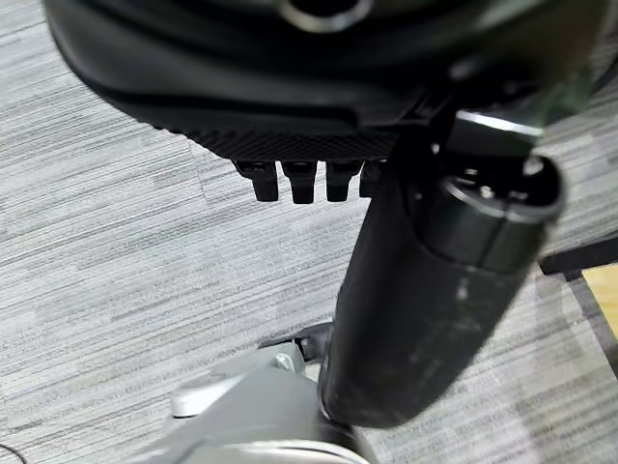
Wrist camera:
So how far away from us is pixel (589, 358) in this picture (centimetres)? No need to be exact. Say it as you would aloud. Answer: fifty-seven centimetres
Work out how far pixel (299, 280) is from the camera's viewpoint. Answer in centimetres. No need to be exact. Say it as you would aloud. Answer: sixty centimetres
Estimate the camera's range to pixel (522, 345). Answer in centimetres. No need to be exact. Say it as you would aloud. Answer: fifty-eight centimetres
